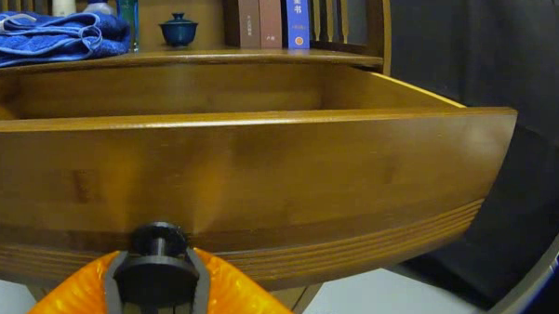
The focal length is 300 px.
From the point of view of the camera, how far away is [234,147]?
0.142 m

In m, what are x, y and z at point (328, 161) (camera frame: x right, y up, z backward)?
(0.027, -0.003, -0.163)

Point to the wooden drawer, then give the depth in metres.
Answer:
(172, 173), 0.137 metres

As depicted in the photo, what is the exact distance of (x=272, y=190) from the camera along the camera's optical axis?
16.0 cm

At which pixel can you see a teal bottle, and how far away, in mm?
[126, 8], 402 mm

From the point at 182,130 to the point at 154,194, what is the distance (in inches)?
1.59

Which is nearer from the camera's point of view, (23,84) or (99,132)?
(99,132)

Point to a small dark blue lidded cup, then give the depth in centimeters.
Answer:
(178, 30), 46.4 centimeters

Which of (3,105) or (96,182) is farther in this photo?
(3,105)

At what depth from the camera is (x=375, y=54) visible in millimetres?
371

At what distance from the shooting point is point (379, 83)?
0.335 m

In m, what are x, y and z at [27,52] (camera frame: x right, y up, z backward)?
(-0.254, 0.127, -0.218)

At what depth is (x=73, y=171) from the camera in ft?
0.392

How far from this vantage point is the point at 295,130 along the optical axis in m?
0.149

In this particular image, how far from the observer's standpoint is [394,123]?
0.550 ft

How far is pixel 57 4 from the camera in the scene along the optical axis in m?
0.351

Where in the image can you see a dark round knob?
(156,266)

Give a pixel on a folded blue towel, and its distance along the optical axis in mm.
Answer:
[49,38], 230 mm

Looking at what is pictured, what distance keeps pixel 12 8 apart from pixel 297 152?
530mm

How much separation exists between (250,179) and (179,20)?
1.484 ft

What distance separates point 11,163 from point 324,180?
0.165 meters

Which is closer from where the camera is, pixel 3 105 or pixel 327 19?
pixel 3 105
